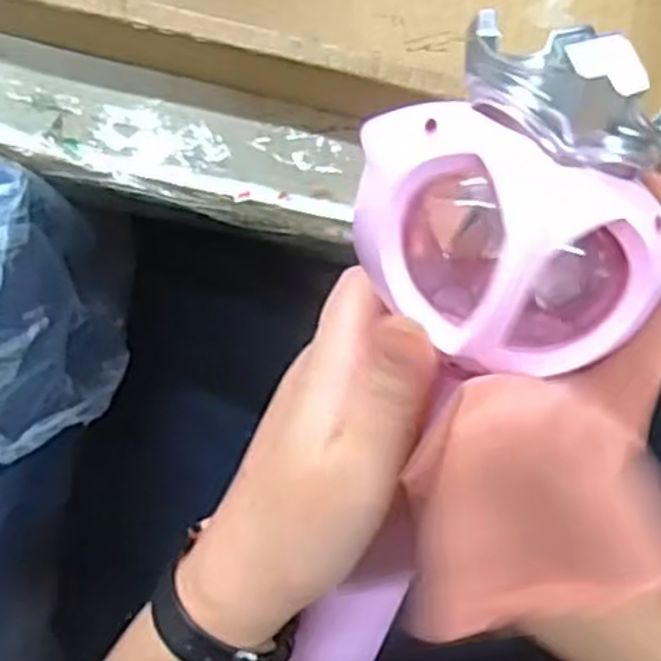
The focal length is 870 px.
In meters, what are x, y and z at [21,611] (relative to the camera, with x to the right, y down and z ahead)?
(-0.170, 0.157, 0.539)

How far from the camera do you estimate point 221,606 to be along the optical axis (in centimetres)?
27.9

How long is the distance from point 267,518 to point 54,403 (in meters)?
0.194

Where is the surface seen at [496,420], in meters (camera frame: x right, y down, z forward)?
(0.044, 0.023, 0.227)

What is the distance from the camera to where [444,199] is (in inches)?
9.70

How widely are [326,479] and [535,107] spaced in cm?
12.3

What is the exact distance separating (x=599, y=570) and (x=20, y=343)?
268 millimetres

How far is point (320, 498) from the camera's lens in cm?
26.1

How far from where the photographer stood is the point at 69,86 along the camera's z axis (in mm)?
423

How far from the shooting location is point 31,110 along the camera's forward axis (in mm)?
419

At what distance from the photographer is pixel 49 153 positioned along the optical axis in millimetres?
415

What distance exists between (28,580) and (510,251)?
0.415 m

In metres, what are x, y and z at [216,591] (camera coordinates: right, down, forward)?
(-0.033, 0.079, 0.280)

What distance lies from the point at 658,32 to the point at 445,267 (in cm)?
22.2

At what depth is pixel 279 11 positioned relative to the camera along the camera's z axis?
1.323 feet

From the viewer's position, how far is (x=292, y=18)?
1.321ft

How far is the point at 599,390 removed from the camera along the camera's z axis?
10.01 inches
